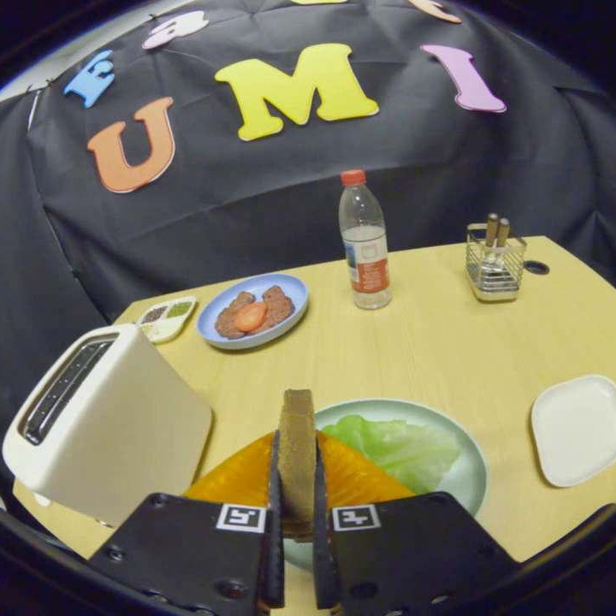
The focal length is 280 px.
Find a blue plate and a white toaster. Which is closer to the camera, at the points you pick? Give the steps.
Blue plate: at (286, 281), depth ~ 54.0 cm
White toaster: at (103, 443), depth ~ 13.7 cm
Comparison: 13.7 < 54.0
Closer: white toaster
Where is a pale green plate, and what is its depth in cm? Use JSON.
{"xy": [464, 482], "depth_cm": 15.2}
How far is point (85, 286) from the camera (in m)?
0.77
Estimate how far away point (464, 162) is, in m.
0.51
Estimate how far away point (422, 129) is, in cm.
47.6
